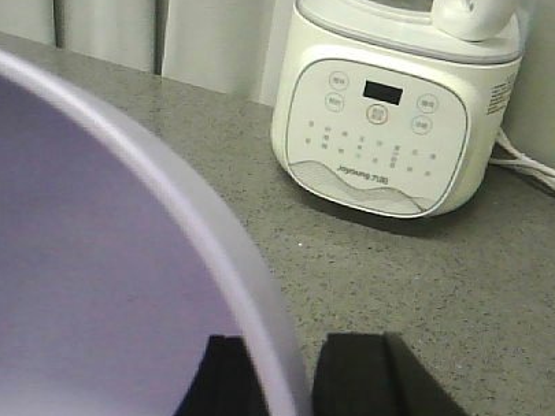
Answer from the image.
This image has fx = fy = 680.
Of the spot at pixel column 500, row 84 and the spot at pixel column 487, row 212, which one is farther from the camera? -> The spot at pixel column 487, row 212.
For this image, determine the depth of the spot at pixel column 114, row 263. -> 143 mm.
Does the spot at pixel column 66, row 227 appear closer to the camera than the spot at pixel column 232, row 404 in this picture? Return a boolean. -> False
